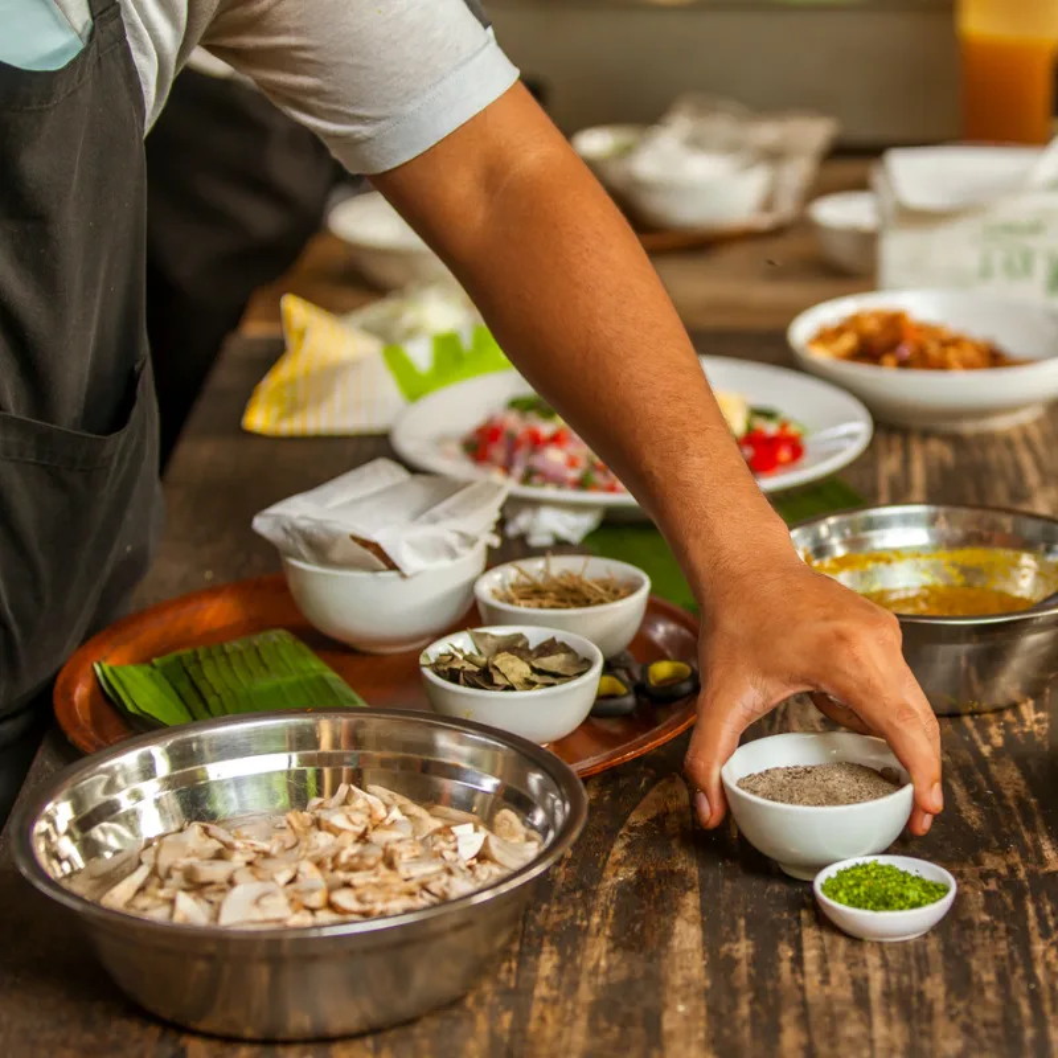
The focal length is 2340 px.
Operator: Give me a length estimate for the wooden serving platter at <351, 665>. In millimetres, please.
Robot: It's 350 millimetres long.
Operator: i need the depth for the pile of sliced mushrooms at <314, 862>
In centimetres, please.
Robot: About 105.9 centimetres from the camera.
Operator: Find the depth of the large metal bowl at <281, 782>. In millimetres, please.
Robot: About 1144 millimetres from the camera.
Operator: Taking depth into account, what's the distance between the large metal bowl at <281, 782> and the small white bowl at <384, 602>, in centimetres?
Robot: About 19.9 centimetres apart.
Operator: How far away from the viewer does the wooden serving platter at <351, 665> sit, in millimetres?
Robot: The wooden serving platter at <351, 665> sits about 1348 millimetres away.
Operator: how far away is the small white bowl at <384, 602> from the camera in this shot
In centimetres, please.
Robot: The small white bowl at <384, 602> sits about 132.0 centimetres away.
